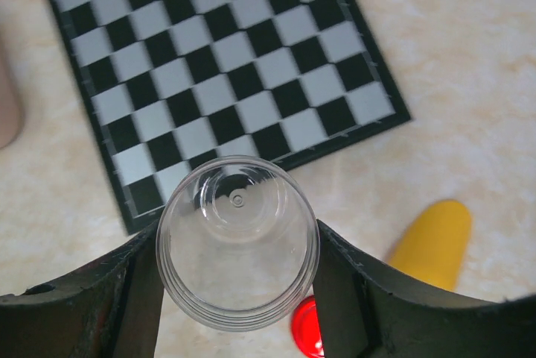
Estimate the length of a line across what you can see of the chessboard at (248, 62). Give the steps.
Real size ≈ 31.2 cm
Endpoints: (89, 117), (364, 22)
Size in the image = √((364 − 89)² + (117 − 22)²) = 291 px
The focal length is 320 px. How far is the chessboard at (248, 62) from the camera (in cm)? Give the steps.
Distance from the camera = focal length × real size ÷ size in the image = 320 × 31.2 ÷ 291 = 34.3 cm
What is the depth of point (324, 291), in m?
0.12
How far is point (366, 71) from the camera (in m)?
0.33
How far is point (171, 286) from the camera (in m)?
0.12
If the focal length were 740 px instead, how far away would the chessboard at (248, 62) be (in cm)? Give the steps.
Distance from the camera = focal length × real size ÷ size in the image = 740 × 31.2 ÷ 291 = 79.3 cm
